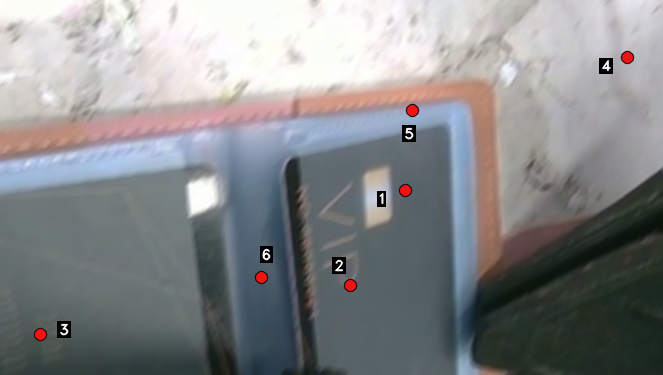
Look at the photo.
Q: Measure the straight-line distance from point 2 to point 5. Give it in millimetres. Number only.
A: 41
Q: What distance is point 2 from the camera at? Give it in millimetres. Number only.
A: 162
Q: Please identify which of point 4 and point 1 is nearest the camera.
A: point 1
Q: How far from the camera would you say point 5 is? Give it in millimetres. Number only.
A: 174
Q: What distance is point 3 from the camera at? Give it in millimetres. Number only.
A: 124
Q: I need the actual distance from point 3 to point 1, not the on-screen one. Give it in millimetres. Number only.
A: 81
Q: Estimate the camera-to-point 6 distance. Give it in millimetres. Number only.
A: 151
